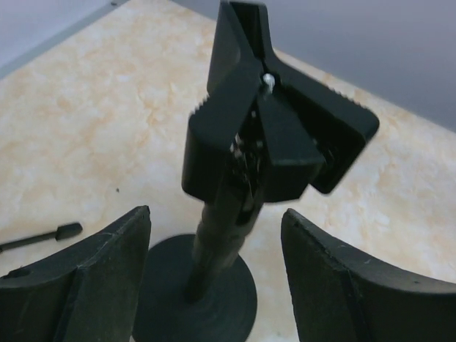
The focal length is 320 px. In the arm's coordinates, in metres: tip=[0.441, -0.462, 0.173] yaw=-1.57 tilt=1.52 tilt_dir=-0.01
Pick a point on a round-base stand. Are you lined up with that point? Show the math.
Round-base stand: at (208, 325)
Going straight down, the gripper lands at: (212, 216)
Offset right in the image ~ 0.014 m
Offset up in the image ~ -0.020 m
Image right, in the arm's axes = (cos(yaw), sin(yaw)) = (cos(-1.57), sin(-1.57)) = (0.001, -1.000)
Image up, in the arm's axes = (-sin(yaw), cos(yaw)) = (1.000, 0.001)
Move = offset right * image right + offset up * image up = 0.014 * (0.001, -1.000) + (-0.020) * (1.000, 0.001) = (-0.020, -0.014) m
Goal = tip + move = (0.441, -0.462) + (-0.020, -0.014) = (0.421, -0.476) m
Distance to move = sqrt((-0.020)**2 + (-0.014)**2) = 0.024 m
Lined up (within 0.02 m)? 0.024 >= 0.02, so no
